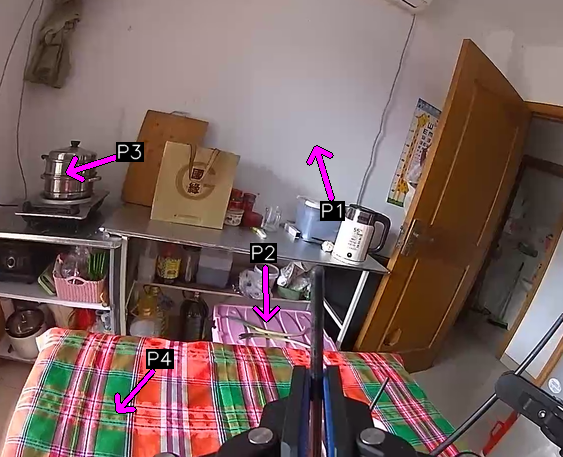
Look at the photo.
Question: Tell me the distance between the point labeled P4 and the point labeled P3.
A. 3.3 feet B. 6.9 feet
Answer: A

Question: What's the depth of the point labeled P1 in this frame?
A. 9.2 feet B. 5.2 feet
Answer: B

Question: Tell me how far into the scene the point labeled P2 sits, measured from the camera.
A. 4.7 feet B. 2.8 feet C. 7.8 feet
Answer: A

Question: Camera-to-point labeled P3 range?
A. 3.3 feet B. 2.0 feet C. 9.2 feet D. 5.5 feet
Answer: A

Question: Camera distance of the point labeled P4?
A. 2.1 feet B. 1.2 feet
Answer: B

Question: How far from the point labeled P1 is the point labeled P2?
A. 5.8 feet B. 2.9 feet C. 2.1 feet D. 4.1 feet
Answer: B

